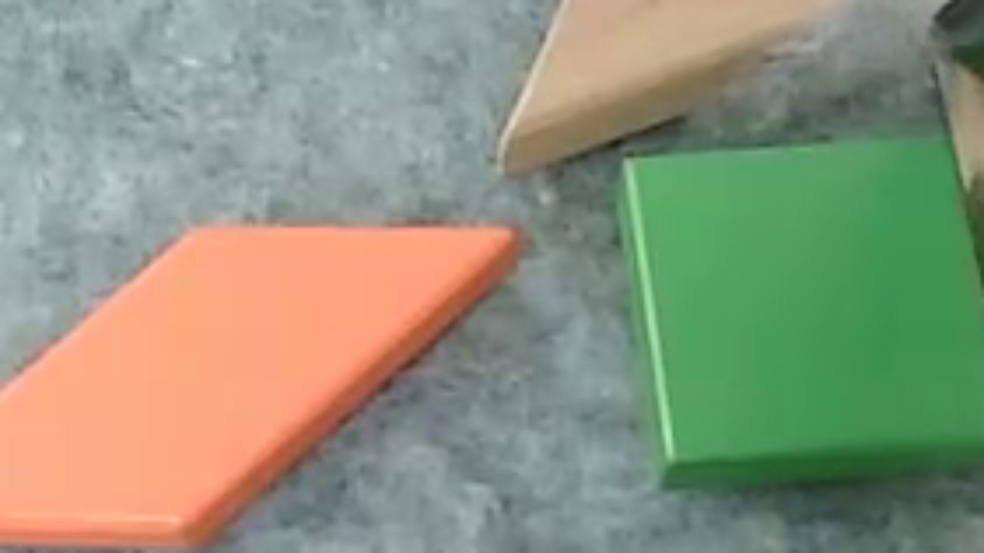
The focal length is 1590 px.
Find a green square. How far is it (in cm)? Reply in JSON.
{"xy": [817, 306], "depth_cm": 15.4}
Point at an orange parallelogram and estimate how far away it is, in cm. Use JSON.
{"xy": [197, 379], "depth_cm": 15.7}
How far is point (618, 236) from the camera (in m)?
0.166
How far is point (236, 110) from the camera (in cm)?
17.2
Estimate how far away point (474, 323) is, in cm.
16.4
